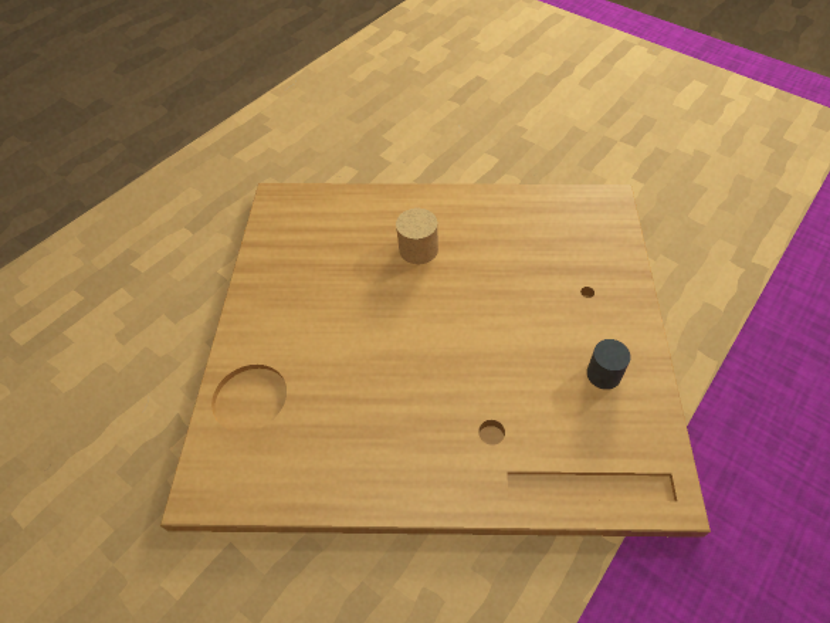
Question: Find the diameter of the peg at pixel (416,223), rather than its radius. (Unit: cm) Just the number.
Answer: 2.0

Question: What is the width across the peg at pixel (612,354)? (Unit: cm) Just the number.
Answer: 1.5

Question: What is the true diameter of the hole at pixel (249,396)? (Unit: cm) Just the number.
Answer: 3.2

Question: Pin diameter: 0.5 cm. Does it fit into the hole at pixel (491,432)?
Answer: Yes

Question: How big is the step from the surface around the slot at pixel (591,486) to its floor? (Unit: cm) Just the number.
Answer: 0.3

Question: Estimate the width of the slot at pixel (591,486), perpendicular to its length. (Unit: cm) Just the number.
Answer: 1.1

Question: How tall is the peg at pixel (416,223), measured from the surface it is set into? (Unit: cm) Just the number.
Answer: 1.9

